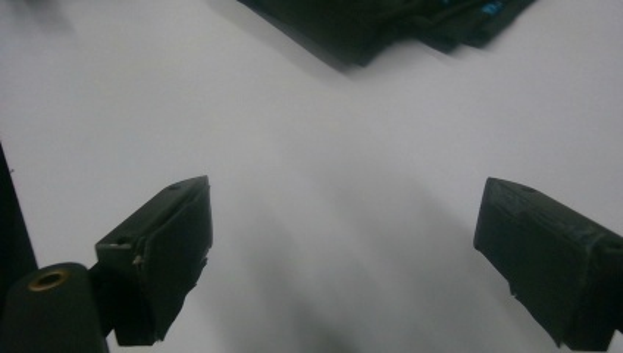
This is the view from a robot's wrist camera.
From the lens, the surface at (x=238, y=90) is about twenty-one centimetres away.
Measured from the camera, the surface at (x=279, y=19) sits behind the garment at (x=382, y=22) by three centimetres.
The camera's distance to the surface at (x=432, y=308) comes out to thirteen centimetres.
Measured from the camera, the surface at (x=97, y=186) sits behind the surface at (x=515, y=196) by ten centimetres.
